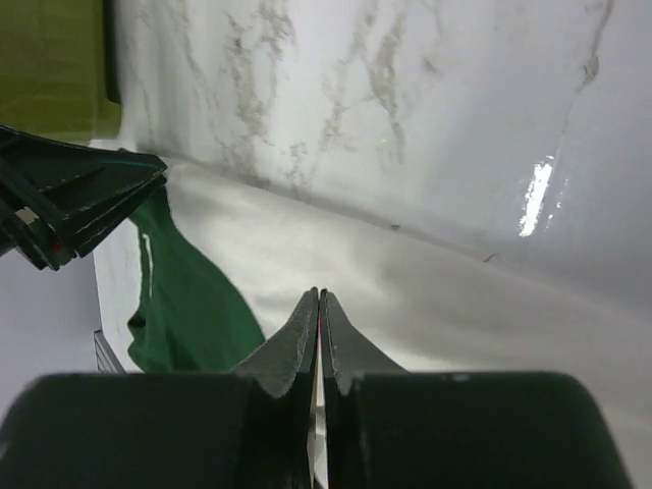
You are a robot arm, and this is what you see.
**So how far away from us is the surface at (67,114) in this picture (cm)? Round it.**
36 cm

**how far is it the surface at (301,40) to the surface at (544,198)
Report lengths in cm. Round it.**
13 cm

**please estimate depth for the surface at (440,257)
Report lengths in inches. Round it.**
6 in

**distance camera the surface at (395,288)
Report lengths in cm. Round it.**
16 cm

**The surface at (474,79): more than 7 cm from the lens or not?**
yes

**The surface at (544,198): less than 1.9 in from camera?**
no

